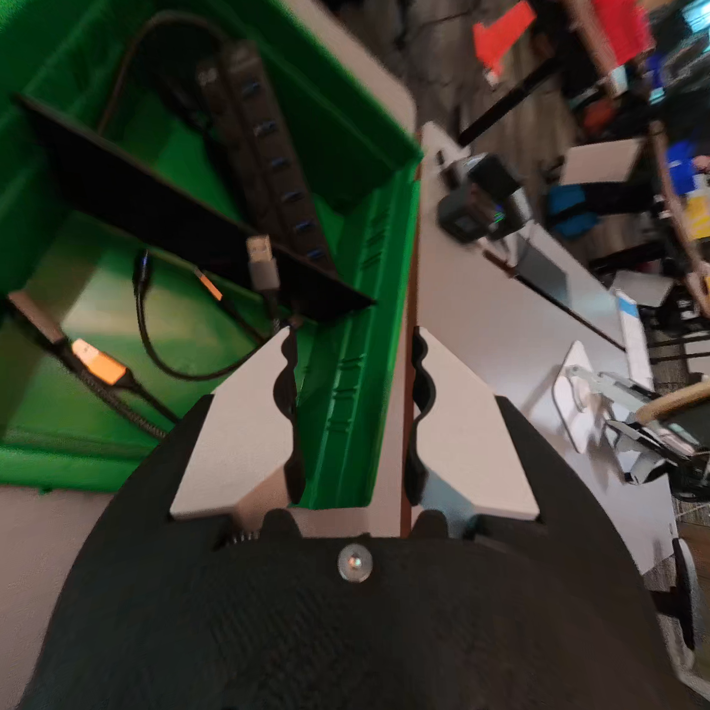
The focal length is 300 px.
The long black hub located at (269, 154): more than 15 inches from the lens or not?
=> nope
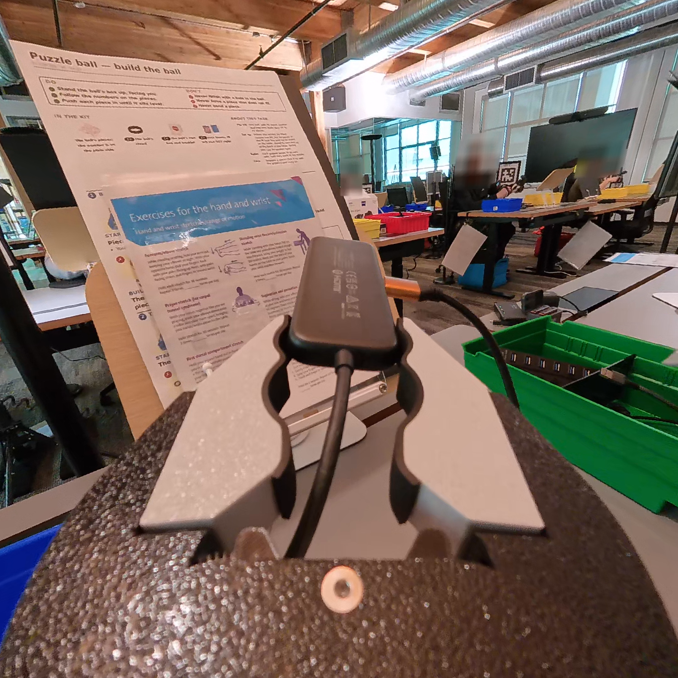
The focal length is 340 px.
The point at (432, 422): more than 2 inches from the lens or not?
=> yep
